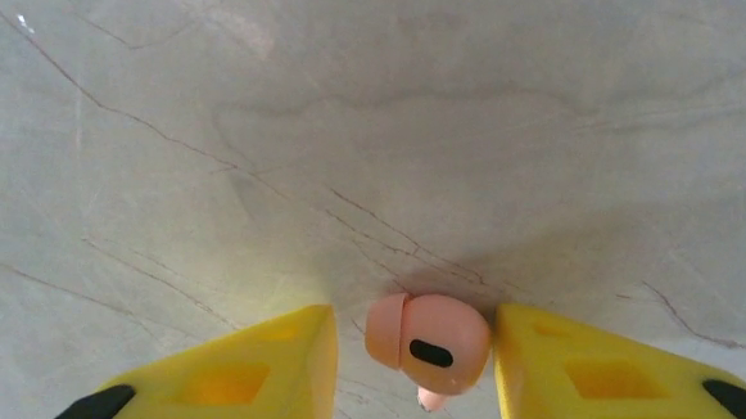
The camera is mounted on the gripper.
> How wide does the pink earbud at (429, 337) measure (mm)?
20 mm
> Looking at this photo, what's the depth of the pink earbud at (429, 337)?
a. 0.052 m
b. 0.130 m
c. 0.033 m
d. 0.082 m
d. 0.082 m
